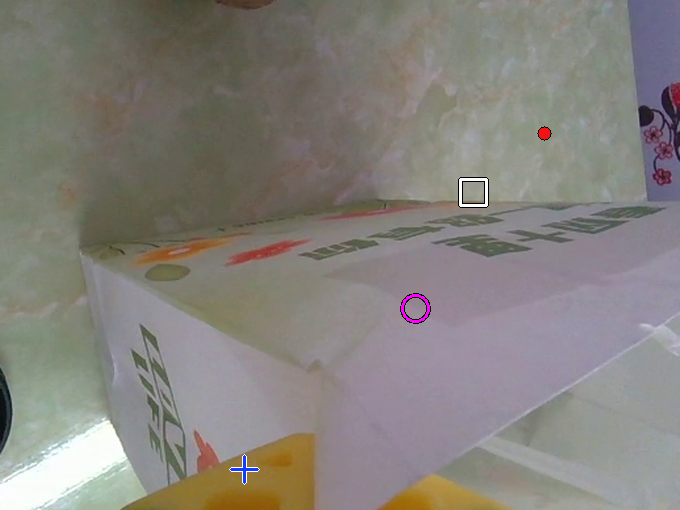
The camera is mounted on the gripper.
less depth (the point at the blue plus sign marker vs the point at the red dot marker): the point at the blue plus sign marker
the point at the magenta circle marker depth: 116mm
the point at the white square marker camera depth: 442mm
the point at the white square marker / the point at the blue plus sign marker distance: 397mm
